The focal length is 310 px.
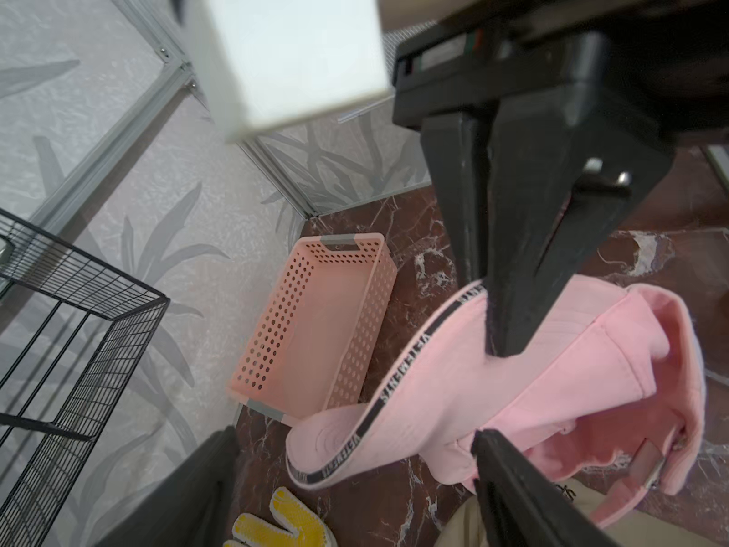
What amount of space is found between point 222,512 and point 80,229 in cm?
52.0

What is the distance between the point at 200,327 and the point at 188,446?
0.189m

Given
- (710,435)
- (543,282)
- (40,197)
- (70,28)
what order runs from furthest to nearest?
(70,28) → (40,197) → (710,435) → (543,282)

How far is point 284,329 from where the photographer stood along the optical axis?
1.927 feet

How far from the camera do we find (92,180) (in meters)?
0.411

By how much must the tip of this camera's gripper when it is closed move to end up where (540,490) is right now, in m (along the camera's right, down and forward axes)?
(0.042, -0.005, -0.026)

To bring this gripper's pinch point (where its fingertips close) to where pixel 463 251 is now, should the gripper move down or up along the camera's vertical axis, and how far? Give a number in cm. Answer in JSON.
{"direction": "up", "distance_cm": 5.7}

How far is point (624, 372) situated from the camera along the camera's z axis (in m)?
0.150

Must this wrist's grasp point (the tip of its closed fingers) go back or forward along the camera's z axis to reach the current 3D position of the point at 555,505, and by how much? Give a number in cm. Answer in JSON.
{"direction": "back", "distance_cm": 3.0}

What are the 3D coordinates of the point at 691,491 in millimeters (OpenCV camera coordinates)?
(280, 175, 273)

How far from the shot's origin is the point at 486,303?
0.106 meters

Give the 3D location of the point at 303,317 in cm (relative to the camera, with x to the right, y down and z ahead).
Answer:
(-12.2, 8.2, 60.3)

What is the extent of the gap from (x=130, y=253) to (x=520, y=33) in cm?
58.0

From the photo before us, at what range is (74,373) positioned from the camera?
39.3cm

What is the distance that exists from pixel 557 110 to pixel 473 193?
0.113ft

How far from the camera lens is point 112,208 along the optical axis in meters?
0.468

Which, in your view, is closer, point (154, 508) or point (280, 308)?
point (154, 508)

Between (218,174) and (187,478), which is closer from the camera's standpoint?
(187,478)

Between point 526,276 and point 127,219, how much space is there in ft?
1.925

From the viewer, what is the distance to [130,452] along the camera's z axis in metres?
0.447

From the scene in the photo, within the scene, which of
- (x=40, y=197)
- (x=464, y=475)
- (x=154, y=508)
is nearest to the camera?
(x=154, y=508)

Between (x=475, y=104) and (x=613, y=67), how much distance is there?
0.031 metres

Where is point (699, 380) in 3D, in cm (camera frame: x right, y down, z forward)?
(16.4, 4.9, 15.6)

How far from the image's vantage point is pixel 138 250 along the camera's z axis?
19.41 inches

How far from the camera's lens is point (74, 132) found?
0.436 metres

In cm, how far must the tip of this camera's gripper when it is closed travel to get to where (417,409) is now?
2.4

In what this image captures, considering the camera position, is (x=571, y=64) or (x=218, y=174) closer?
(x=571, y=64)
